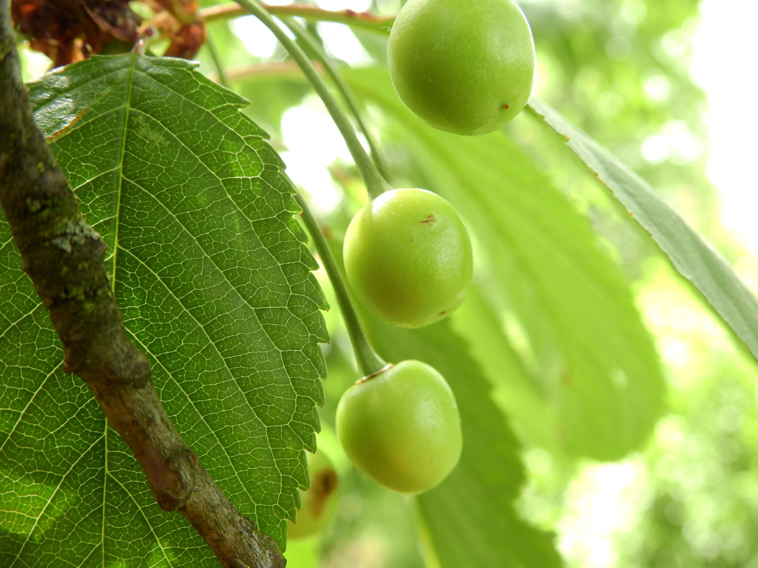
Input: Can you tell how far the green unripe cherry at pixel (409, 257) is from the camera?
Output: 9.9 cm from the camera.
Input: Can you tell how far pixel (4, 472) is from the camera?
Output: 9.2 cm from the camera.
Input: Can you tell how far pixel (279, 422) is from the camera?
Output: 9.7 cm from the camera.
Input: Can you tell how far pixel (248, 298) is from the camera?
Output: 9.8 cm from the camera.
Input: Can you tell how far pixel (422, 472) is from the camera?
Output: 10.5 cm from the camera.
